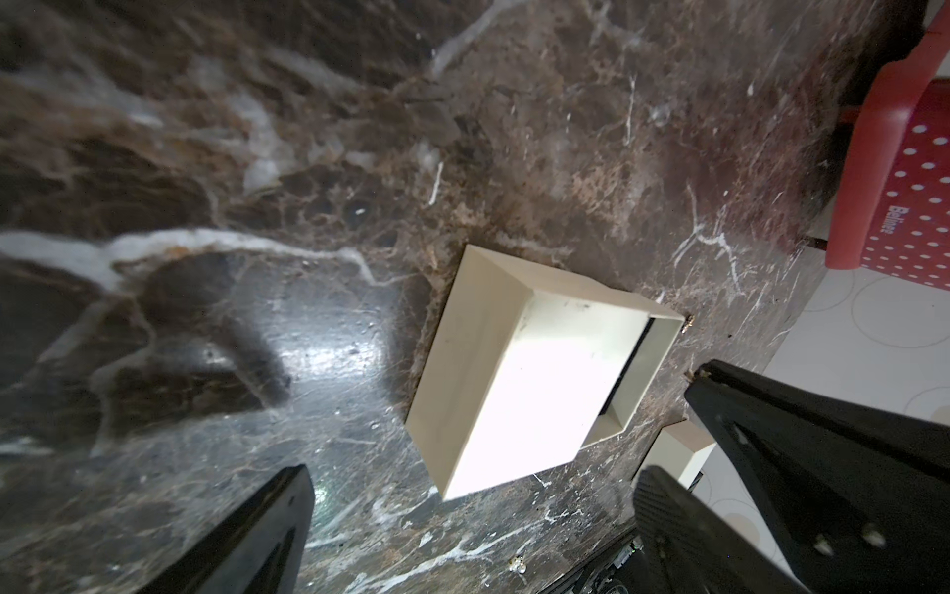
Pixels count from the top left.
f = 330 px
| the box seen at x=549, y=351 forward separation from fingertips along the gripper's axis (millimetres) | 30 |
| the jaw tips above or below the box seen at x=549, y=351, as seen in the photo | below |
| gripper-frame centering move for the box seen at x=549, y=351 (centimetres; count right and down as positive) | 2.7, -2.2 |
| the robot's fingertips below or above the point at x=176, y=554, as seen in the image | above |
